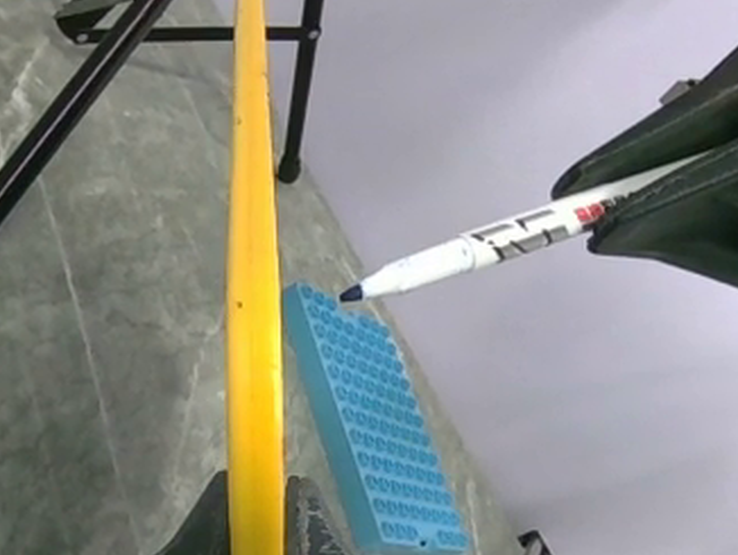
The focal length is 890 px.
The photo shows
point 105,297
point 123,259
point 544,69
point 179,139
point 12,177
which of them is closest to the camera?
point 12,177

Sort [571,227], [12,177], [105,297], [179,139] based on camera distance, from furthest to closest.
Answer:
[179,139]
[105,297]
[12,177]
[571,227]

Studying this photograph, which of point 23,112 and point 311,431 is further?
point 311,431

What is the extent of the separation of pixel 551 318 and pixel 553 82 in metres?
0.201

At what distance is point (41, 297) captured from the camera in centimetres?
40.3

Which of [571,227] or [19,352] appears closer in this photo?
[571,227]

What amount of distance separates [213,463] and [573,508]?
1.550 feet

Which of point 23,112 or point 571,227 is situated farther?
point 23,112

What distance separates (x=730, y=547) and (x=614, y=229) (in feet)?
2.165

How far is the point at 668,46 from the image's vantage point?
0.757 meters

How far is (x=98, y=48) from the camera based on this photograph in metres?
0.383

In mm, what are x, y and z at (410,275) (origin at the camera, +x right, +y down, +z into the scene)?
(10, 0, 210)

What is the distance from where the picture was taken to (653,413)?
78.7cm

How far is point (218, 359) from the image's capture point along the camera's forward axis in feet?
1.668

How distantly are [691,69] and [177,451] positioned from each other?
54.3cm

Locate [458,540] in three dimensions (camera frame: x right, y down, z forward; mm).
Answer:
(63, 186, 615)

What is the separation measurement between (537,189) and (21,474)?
1.851 feet

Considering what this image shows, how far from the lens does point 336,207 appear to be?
0.853m

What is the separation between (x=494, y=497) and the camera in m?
0.800

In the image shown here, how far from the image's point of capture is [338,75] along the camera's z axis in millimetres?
839

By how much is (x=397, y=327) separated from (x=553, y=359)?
0.145m

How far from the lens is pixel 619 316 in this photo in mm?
788

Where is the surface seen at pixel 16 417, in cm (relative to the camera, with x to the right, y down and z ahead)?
(-14.3, 5.7, 34.7)
